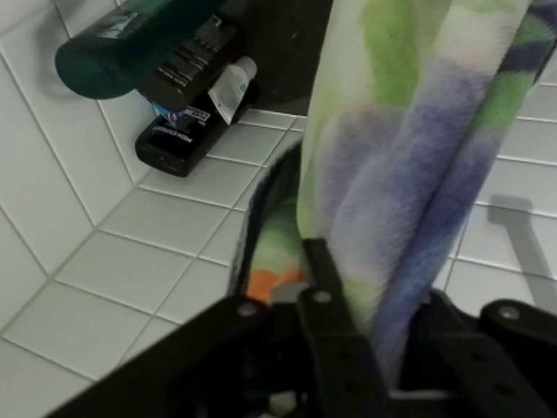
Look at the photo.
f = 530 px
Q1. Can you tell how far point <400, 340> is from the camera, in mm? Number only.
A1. 125

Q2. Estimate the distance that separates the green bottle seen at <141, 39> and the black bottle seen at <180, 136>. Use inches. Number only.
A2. 6

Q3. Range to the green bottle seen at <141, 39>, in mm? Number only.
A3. 447

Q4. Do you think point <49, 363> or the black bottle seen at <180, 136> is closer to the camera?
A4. point <49, 363>

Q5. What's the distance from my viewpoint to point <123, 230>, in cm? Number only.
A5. 55

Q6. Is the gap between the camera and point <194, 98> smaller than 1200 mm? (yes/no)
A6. Yes

